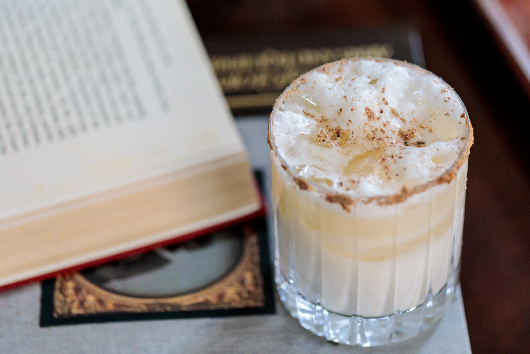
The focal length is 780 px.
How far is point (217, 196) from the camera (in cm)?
39.7
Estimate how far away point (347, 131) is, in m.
0.326
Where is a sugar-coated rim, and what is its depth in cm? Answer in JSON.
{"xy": [378, 198], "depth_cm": 29.8}
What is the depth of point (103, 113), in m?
0.408
